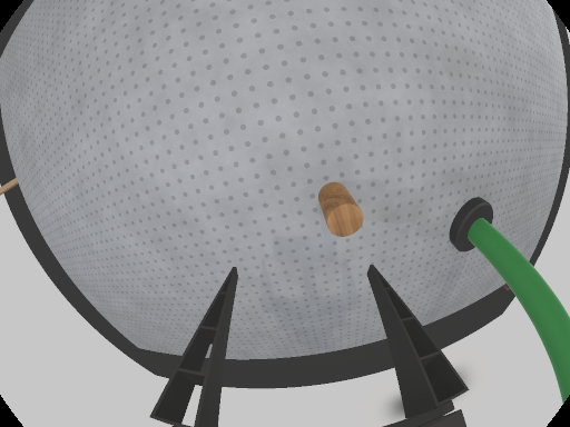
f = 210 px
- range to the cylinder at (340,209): 6.7 in
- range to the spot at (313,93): 6.7 in
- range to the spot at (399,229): 9.6 in
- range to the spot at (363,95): 6.6 in
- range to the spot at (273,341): 14.8 in
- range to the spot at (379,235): 9.7 in
